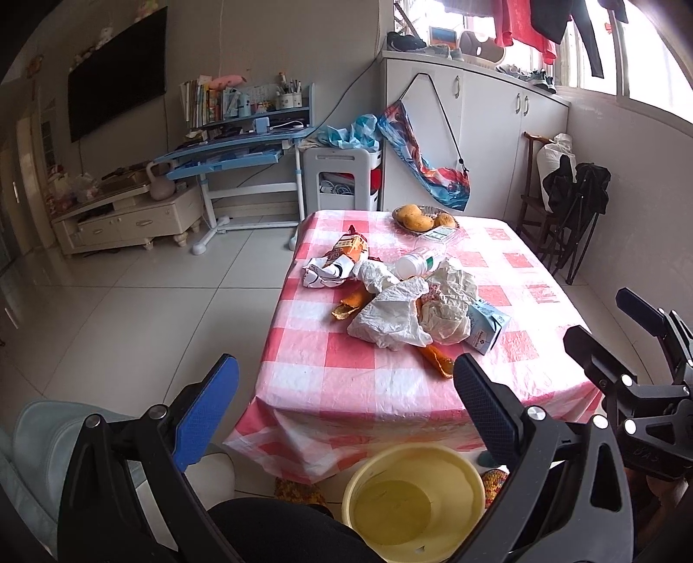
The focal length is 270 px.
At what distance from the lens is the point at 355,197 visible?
4.287ft

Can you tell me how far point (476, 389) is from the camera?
8.6cm

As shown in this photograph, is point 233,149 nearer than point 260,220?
Yes

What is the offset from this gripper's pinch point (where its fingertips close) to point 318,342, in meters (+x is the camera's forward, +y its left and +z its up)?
(0.183, 0.031, -0.038)

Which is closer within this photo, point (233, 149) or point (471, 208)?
point (233, 149)

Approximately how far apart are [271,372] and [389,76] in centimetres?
133.0

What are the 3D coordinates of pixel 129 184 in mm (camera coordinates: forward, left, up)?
(1172, 1333, 601)

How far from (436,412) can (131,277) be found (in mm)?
1597

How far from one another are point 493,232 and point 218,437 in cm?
87.1

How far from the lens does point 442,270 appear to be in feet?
1.064

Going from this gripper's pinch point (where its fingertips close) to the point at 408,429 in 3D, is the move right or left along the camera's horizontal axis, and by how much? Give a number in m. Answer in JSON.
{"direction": "right", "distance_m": 0.073}

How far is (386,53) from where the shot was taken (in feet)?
2.995

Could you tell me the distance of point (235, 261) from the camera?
4.105 ft

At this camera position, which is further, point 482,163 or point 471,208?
point 471,208

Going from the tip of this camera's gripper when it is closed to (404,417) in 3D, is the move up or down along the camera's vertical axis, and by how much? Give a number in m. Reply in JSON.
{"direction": "down", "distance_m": 0.102}

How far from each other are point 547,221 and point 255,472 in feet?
5.257

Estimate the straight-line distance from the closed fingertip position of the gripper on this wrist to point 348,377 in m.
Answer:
0.158

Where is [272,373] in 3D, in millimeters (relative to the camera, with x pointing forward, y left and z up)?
(272, 79, -101)

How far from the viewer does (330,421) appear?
253 millimetres

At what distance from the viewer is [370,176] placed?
126.1 cm

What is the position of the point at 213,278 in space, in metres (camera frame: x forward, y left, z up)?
(1.139, 0.609, 0.012)

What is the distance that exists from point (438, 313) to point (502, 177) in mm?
1419

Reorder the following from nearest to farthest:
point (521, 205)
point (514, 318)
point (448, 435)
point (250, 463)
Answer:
point (448, 435) → point (514, 318) → point (250, 463) → point (521, 205)

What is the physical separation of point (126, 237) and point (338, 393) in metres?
1.821

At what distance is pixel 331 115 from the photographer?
51.36 inches

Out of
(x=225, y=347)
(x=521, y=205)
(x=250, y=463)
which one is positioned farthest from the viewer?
(x=521, y=205)

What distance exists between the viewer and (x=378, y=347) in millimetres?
308
